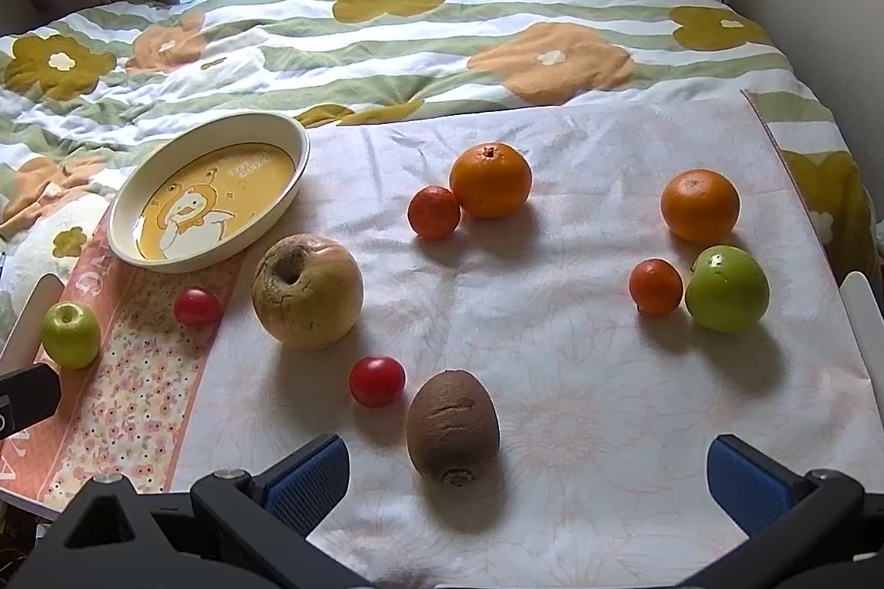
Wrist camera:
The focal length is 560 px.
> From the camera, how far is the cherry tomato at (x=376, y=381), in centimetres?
approximately 31.5 centimetres
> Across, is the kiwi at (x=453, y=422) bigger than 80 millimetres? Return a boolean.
false
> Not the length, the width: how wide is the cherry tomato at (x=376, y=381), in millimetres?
approximately 35 millimetres
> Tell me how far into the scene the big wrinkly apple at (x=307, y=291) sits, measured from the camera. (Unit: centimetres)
approximately 31.3 centimetres
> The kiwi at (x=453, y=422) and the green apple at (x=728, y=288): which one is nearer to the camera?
the kiwi
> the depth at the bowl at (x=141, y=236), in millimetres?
approximately 416 millimetres
